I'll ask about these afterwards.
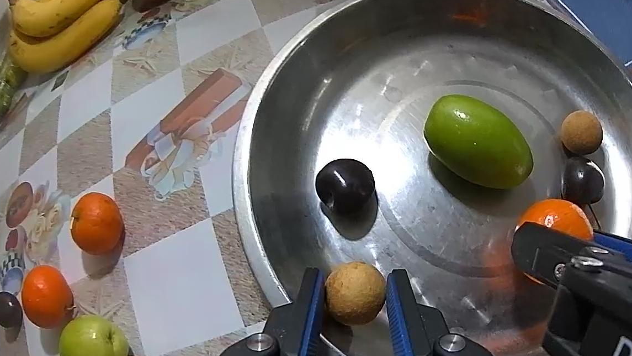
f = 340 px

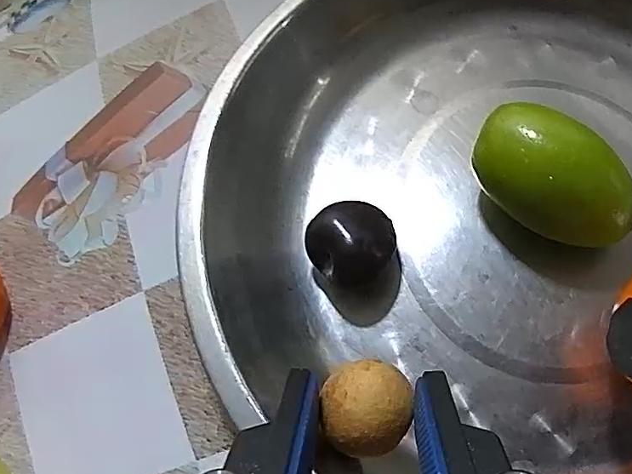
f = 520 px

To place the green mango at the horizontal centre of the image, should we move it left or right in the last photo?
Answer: Left.
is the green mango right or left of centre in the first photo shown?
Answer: Right.
